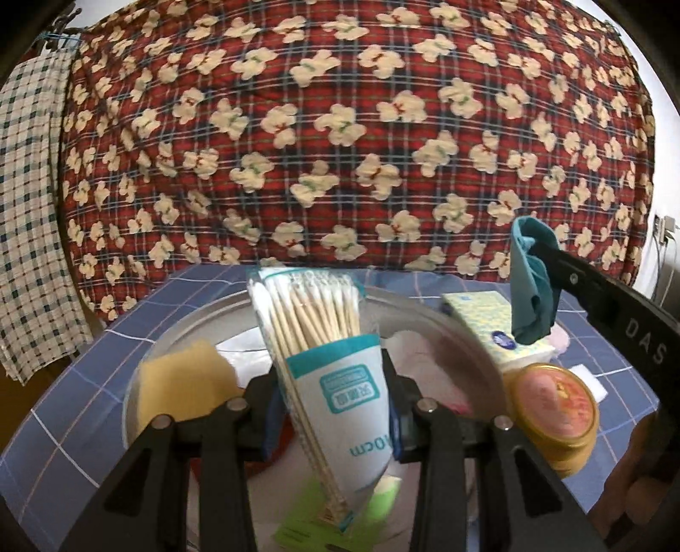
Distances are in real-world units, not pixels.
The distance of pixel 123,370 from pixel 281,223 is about thirty-four centimetres.
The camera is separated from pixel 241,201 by forty-two centimetres.
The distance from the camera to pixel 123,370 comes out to twenty-one centimetres.
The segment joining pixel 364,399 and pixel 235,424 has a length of four centimetres.
